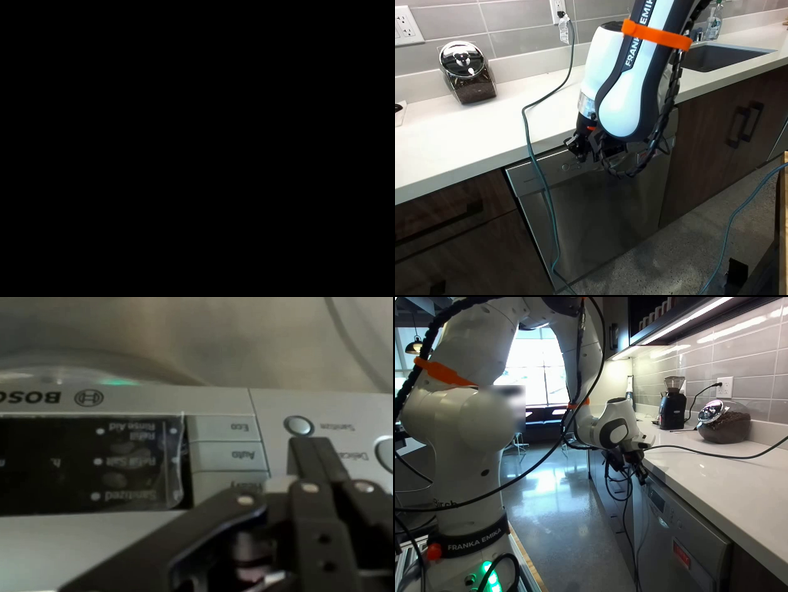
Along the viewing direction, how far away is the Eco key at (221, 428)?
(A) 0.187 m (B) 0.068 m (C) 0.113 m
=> (A) 0.187 m
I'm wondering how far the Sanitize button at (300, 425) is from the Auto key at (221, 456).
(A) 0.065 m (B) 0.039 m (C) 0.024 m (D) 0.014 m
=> (B) 0.039 m
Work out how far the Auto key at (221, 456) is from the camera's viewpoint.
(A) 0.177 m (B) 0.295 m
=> (A) 0.177 m
